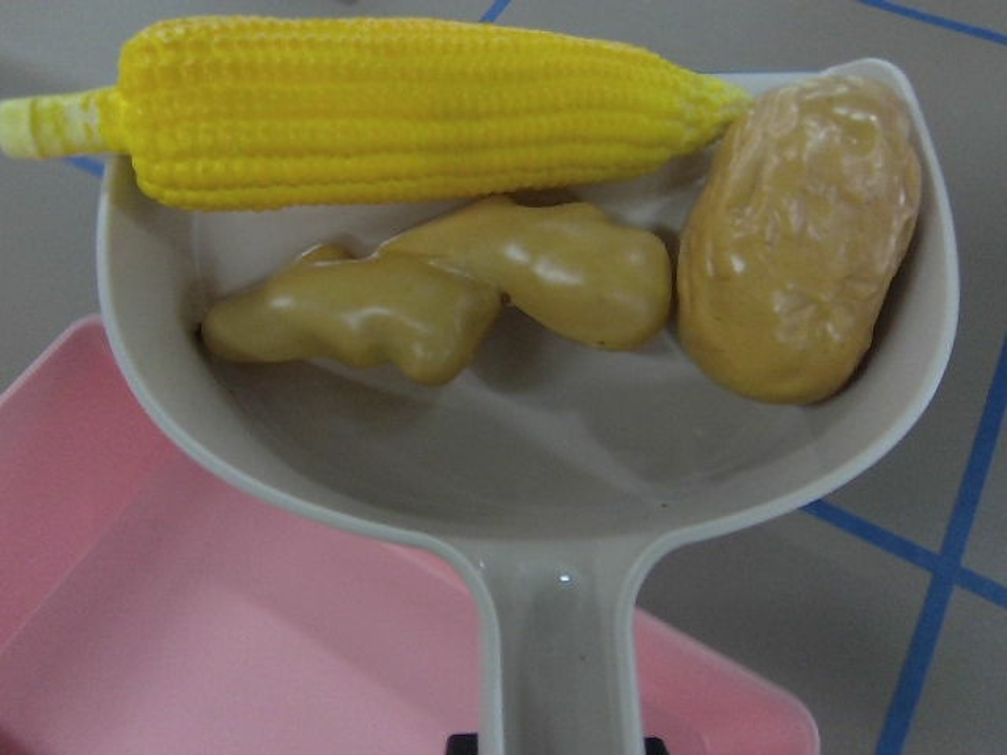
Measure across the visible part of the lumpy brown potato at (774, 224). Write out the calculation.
Actual size ≈ 4.9 cm
Opposite edges: (700, 195), (895, 271)
Size in the image = √((895 - 700)² + (271 - 195)²) = 209 px
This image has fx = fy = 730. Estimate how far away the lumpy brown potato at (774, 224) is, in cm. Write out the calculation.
Distance = focal length × actual size / size in the image = 730 × 4.9 / 209 = 17.1 cm
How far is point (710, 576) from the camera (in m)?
0.337
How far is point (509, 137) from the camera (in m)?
0.183
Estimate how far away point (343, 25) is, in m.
0.170
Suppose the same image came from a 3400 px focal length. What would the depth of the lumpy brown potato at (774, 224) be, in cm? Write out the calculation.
Distance = focal length × actual size / size in the image = 3400 × 4.9 / 209 = 79.7 cm
